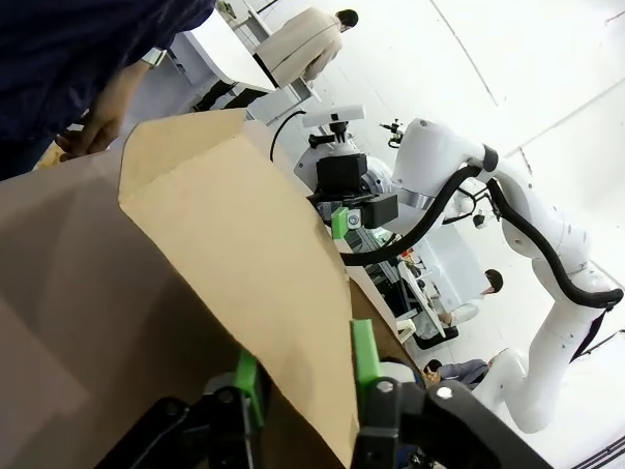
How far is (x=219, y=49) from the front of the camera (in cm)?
83.6

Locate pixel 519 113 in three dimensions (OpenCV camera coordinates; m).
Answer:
(2.304, -1.349, 3.588)

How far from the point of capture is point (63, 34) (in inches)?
6.64

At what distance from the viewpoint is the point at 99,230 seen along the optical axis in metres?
0.221

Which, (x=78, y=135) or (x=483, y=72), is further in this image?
(x=483, y=72)

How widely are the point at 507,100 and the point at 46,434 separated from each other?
4.400 m

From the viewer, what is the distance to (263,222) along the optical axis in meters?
0.216

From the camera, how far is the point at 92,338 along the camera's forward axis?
0.573 feet

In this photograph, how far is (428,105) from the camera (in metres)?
3.713

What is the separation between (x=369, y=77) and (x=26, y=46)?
3.915 metres

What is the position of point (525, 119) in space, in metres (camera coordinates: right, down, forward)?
(2.375, -1.288, 3.601)

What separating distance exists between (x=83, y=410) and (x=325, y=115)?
0.394m

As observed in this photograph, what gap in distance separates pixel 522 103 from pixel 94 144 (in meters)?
4.278

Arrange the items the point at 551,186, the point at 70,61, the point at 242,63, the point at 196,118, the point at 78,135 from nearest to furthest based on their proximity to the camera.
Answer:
1. the point at 196,118
2. the point at 70,61
3. the point at 78,135
4. the point at 242,63
5. the point at 551,186

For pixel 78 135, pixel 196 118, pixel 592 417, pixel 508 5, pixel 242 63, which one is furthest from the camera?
pixel 508 5

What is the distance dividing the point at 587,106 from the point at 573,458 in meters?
3.711

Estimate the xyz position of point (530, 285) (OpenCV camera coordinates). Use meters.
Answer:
(2.364, 0.540, 3.582)

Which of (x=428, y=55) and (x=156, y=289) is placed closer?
(x=156, y=289)

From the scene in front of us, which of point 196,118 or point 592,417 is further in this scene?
point 592,417

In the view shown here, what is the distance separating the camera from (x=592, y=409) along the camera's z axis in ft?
7.706

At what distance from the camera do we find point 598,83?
10.602 feet

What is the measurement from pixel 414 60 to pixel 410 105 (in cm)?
48.7

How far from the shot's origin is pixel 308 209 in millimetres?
365
